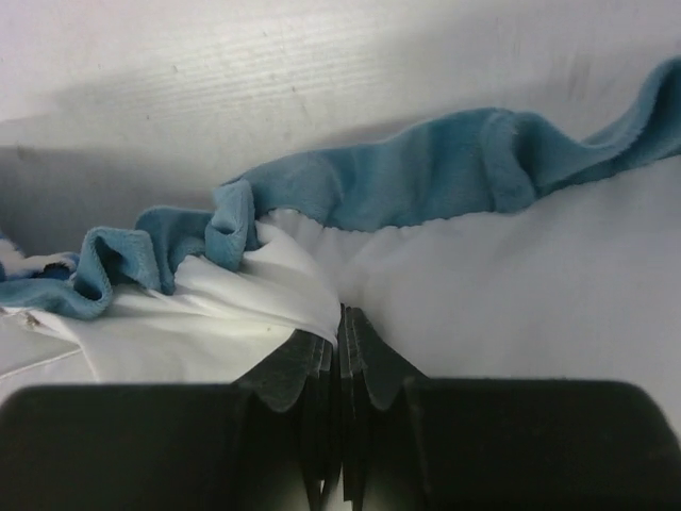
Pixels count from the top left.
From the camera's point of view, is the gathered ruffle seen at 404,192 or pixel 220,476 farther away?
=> gathered ruffle seen at 404,192
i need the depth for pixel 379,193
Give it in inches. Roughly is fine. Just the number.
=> 7
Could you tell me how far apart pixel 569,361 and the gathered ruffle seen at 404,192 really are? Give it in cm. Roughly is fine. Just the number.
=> 10
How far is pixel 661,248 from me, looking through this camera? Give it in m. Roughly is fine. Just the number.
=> 0.17
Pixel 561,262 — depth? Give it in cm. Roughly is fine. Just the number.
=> 18
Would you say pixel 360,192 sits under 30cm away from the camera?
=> yes
